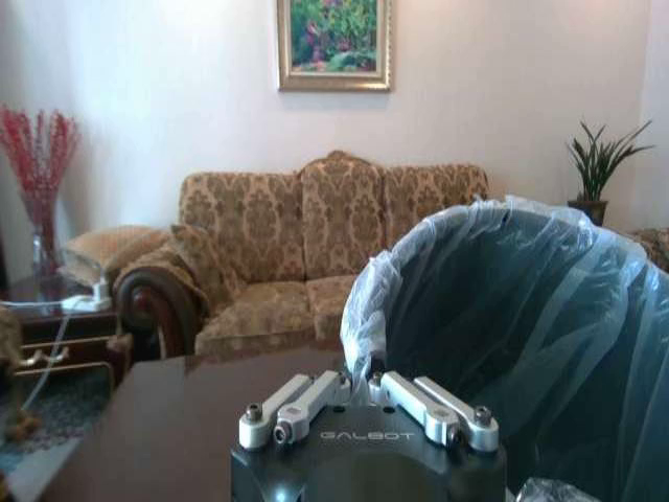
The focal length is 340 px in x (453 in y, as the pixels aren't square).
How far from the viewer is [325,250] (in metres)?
2.153

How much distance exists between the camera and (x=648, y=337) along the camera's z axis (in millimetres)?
236

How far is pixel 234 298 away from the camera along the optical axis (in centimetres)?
178.9

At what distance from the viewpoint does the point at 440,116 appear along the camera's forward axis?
253.8cm

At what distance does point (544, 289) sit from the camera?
0.880 ft

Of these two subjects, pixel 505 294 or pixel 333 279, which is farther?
pixel 333 279

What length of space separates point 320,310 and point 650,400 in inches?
55.50

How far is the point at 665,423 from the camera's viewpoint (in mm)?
233

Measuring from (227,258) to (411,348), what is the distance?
190.9 cm

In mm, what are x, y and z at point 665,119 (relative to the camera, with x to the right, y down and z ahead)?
(2643, -799, 2681)

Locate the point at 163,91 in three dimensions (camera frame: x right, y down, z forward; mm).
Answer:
(-1127, -797, 2224)

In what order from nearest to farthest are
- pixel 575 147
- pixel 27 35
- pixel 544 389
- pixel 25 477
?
pixel 544 389 → pixel 25 477 → pixel 27 35 → pixel 575 147

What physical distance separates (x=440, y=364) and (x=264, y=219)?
190.5 cm

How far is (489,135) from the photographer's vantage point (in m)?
2.615

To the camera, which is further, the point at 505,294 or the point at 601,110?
the point at 601,110

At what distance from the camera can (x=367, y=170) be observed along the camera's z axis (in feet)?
7.300

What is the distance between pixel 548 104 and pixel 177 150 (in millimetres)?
2810

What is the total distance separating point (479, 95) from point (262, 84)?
161.3cm

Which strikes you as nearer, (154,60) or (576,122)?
(154,60)

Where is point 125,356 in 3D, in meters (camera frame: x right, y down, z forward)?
(-0.969, 0.357, 1.567)

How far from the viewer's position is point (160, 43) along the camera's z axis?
7.176ft

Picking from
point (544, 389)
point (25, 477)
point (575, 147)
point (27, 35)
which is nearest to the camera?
point (544, 389)

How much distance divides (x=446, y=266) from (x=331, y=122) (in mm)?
2264
